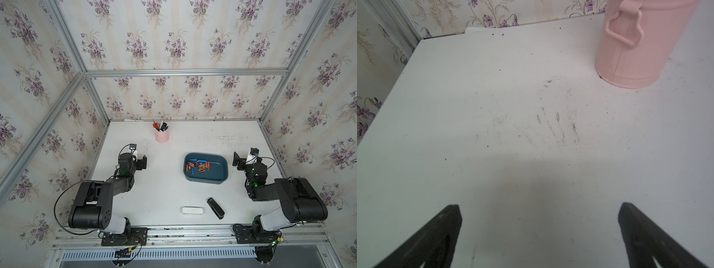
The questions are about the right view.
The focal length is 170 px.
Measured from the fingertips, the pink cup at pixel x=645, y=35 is 7.3 inches away.
